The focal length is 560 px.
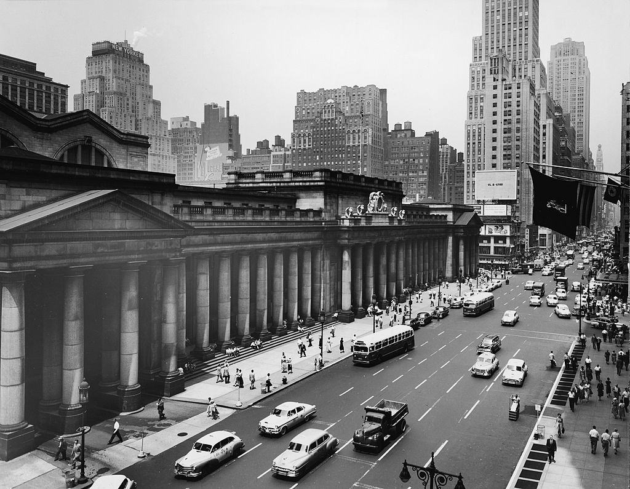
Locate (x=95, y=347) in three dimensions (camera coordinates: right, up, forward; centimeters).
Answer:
(-1587, -743, 4059)

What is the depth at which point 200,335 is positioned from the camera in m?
50.6

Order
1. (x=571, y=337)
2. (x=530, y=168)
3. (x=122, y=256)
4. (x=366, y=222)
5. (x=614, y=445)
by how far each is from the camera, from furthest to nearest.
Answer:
(x=366, y=222), (x=571, y=337), (x=122, y=256), (x=614, y=445), (x=530, y=168)

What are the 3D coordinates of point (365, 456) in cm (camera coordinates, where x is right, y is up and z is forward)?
(283, -1198, 3169)

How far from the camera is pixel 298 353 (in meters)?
55.0

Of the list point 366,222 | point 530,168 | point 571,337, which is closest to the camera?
point 530,168

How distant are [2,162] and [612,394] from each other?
44.1 metres

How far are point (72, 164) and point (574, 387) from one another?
38.0 m

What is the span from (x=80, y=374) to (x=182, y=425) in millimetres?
7225

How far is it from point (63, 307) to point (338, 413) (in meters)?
19.5

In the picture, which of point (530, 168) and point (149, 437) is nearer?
point (530, 168)

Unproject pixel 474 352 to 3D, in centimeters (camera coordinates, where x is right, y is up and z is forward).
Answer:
(1614, -1094, 5672)

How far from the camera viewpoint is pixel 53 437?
34.2 metres

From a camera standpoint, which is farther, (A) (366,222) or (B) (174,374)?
(A) (366,222)

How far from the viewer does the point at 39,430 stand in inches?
1374

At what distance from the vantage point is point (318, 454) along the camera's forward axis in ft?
100.0

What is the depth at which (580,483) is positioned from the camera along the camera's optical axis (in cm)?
2808

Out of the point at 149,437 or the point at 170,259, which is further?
the point at 170,259

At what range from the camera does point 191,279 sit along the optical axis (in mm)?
53719

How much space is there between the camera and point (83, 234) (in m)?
34.8

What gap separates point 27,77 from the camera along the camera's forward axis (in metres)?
69.3

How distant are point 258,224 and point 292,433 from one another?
2690cm

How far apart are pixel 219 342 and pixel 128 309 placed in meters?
16.0
